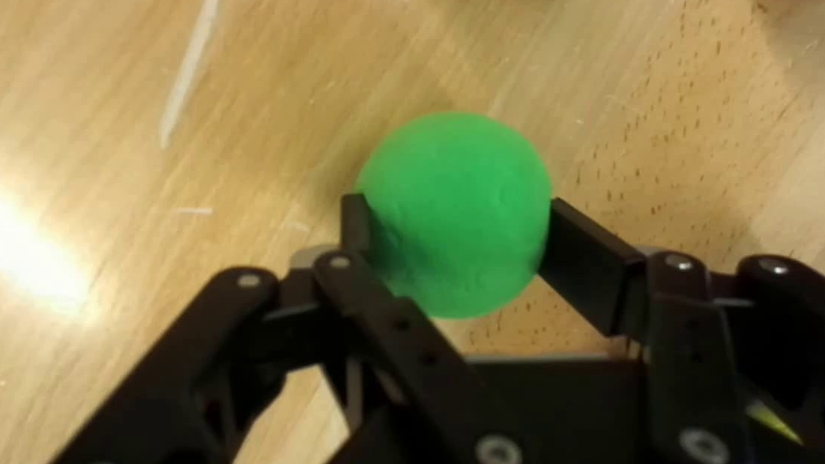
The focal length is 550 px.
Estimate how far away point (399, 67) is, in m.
0.174
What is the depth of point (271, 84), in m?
0.168
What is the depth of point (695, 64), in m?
0.195
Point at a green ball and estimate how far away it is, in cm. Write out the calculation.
Pixel: (452, 185)
Opposite edges: (439, 113), (476, 315)
Size in the image = √((476 − 439)² + (315 − 113)²) = 205 px
Real size ≈ 5.9 cm
Distance from the camera = focal length × real size / size in the image = 550 × 5.9 / 205 = 15.8 cm
